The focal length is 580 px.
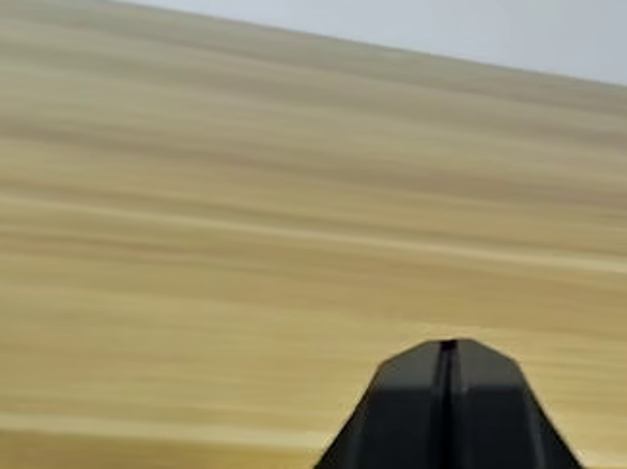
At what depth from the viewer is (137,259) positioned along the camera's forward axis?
0.243 m

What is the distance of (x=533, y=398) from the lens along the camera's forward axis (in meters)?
0.070

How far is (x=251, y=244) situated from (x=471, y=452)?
20.2 centimetres

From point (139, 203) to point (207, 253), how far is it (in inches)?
1.98

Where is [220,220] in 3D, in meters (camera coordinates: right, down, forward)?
(-0.039, -0.005, 0.273)

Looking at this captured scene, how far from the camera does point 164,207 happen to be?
28.0 centimetres

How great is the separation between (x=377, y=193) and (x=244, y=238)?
8.1cm

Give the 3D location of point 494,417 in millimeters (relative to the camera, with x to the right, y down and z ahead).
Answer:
(22, 22, 66)

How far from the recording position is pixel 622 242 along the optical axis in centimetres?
28.0

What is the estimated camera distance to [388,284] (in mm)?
240

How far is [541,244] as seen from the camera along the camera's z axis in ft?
0.899

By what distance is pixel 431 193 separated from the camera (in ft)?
1.026

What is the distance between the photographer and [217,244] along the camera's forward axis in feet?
0.842

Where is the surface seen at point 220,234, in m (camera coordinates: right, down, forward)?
(-0.038, 0.001, 0.263)

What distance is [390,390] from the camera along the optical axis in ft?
0.249

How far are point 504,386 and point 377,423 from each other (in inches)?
0.70
